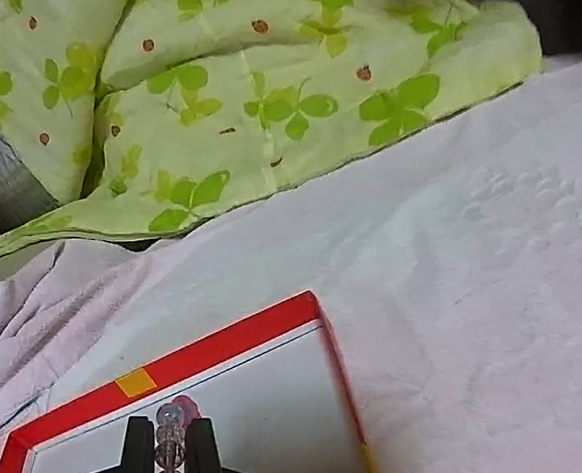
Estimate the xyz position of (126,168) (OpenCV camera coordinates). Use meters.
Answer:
(-0.229, -0.100, 0.676)

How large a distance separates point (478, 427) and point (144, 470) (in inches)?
7.21

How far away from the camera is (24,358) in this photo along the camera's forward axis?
430 millimetres

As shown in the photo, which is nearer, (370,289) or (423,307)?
(423,307)

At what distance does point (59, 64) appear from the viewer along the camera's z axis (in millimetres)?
636

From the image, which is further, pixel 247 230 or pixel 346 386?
pixel 247 230

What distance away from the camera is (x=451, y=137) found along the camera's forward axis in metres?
0.440

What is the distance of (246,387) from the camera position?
11.57 inches

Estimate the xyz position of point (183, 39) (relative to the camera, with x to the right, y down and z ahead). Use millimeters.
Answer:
(-130, -267, 620)

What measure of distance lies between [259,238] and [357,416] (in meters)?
0.237

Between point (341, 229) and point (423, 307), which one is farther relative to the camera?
point (341, 229)

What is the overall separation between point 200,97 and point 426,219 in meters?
0.380

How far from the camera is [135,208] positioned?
0.579 meters

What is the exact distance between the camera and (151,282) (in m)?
0.481

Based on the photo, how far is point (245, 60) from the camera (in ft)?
2.014

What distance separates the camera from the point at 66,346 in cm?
44.2

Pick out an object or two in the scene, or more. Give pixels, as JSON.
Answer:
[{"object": "pink-and-grey bead bracelet", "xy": [171, 434]}]

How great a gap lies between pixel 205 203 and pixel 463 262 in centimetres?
31.1
